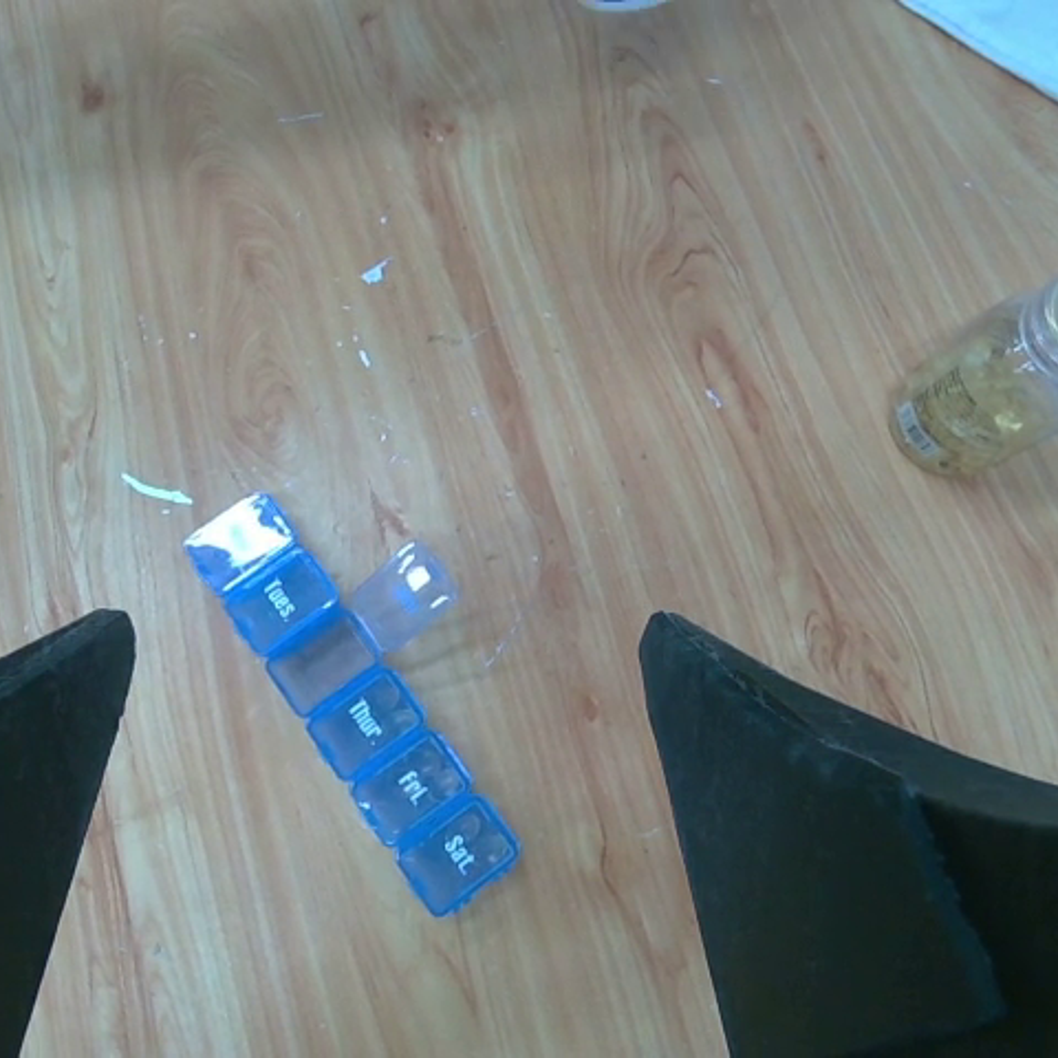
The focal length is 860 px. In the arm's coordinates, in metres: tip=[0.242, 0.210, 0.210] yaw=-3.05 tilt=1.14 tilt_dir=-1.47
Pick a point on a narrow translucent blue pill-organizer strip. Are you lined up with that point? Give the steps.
Narrow translucent blue pill-organizer strip: at (358, 728)
Going straight down, the gripper lands at: (408, 705)
Offset right in the picture ≈ -0.019 m
Offset up in the picture ≈ -0.008 m
Picture right, in the arm's axes = (cos(yaw), sin(yaw)) = (cos(-3.05), sin(-3.05)) = (-0.996, -0.091)
Picture up, in the arm's axes = (-sin(yaw), cos(yaw)) = (0.091, -0.996)
Move = offset right × picture right + offset up × picture up = -0.019 × (-0.996, -0.091) + (-0.008) × (0.091, -0.996) = (0.018, 0.010) m
Goal = tip + move = (0.242, 0.210) + (0.018, 0.010) = (0.260, 0.220) m
Distance to move = √(0.018² + 0.010²) = 0.021 m
Lined up (within 0.02 m)? 0.021 ≥ 0.02, so no
